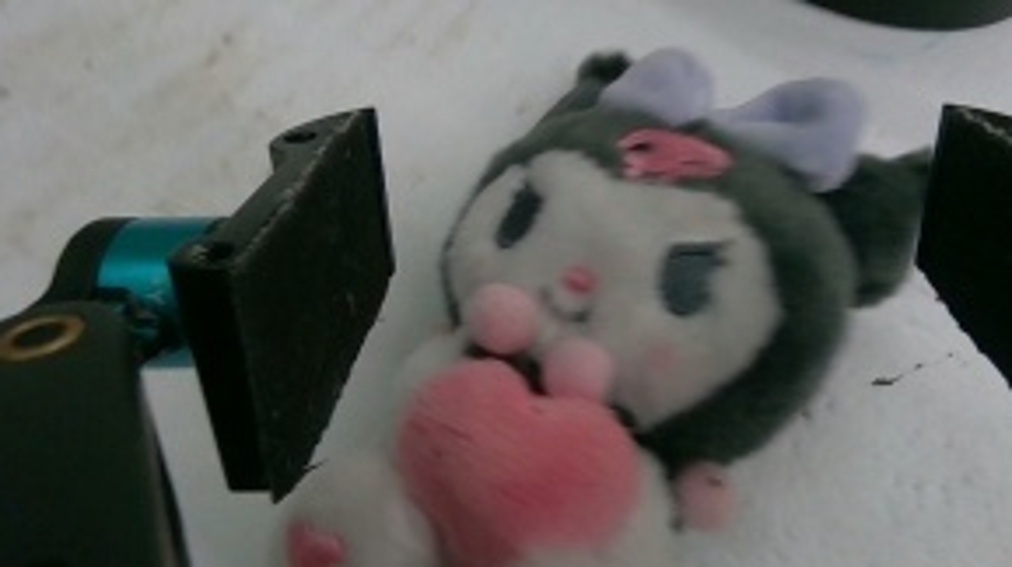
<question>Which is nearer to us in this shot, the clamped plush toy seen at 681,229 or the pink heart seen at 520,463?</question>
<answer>The pink heart</answer>
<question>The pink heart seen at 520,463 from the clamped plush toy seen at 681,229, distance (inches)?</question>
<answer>1.6 inches</answer>
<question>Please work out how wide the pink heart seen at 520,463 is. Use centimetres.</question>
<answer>2.8 centimetres</answer>
